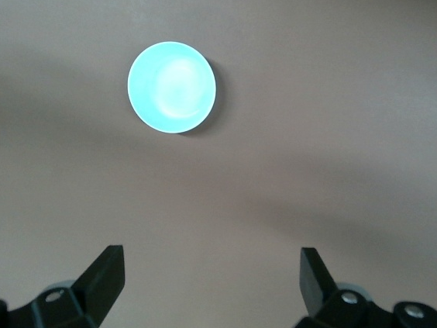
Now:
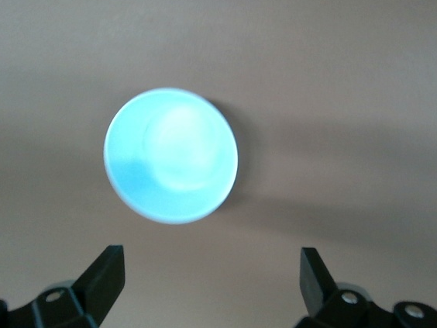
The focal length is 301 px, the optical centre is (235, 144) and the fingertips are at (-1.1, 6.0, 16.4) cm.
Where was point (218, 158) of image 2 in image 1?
[203, 98]
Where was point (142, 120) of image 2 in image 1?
[154, 64]
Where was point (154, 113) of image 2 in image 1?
[164, 60]
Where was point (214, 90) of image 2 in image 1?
[207, 51]
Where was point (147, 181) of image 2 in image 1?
[151, 106]
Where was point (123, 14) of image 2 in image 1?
out of view
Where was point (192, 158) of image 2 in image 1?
[185, 96]
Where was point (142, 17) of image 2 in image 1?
out of view
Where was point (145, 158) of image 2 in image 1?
[152, 92]
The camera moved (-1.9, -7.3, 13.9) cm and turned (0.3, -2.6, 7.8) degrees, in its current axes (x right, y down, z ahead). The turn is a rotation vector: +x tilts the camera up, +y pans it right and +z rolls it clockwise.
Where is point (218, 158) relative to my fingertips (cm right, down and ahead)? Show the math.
Match in image 1: (203, 98)
Lens distortion: small
Without the rotation = (203, 98) rotated by (-0.3, 2.6, -7.8) degrees = (211, 104)
Parallax in y = 104 - 158 = -54 px
Pixels from centre = 104 - 144 = -40 px
Depth = (focal length · move down - pixels from centre · move ahead) / parallax = (301 · (-7.3) - (-40) · 13.9) / (-54) = (-2197.3 - (-556)) / (-54) = -1641.3 / (-54) = 30.4 cm
Right of the camera = (x - centre x) · depth / focal length = (218 - 235) · 30.4 / 301 = -1.7 cm
Down from the camera = (y - centre y) · depth / focal length = (158 - 144) · 30.4 / 301 = 1.4 cm
From the fingertips = (right, down, depth) - fingertips = (-1.7, 1.4, 30.4) - (-1.1, 6.0, 16.4) = (-0.6, -4.6, 14.0) cm
Between the fingers? no
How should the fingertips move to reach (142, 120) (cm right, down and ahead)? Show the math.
Match in image 1: (154, 64)
Lens distortion: small
Without the rotation = (154, 64) rotated by (-0.3, 2.6, -7.8) degrees = (159, 77)
Parallax in y = 77 - 120 = -43 px
Pixels from centre = 77 - 144 = -67 px
Depth = (focal length · move down - pixels from centre · move ahead) / parallax = (301 · (-7.3) - (-67) · 13.9) / (-43) = (-2197.3 - (-931.3)) / (-43) = -1266 / (-43) = 29.4 cm
Right of the camera = (x - centre x) · depth / focal length = (142 - 235) · 29.4 / 301 = -9.1 cm
Down from the camera = (y - centre y) · depth / focal length = (120 - 144) · 29.4 / 301 = -2.3 cm
From the fingertips = (right, down, depth) - fingertips = (-9.1, -2.3, 29.4) - (-1.1, 6.0, 16.4) = (-8.0, -8.3, 13.0) cm
Between the fingers? no
